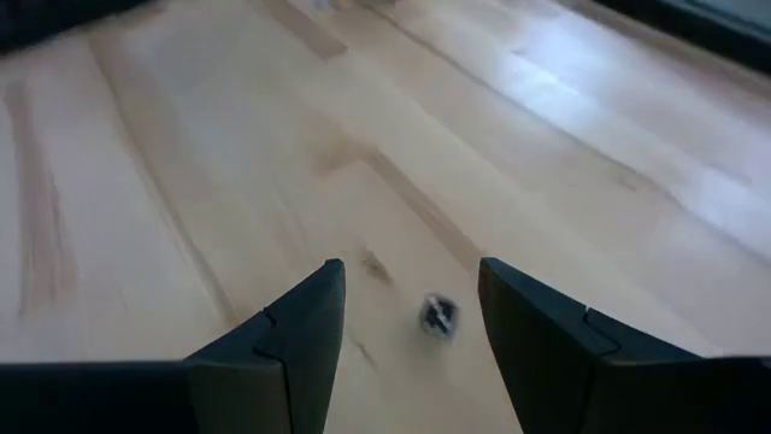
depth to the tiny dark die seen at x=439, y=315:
17.6 cm
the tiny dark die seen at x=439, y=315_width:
1.7 cm
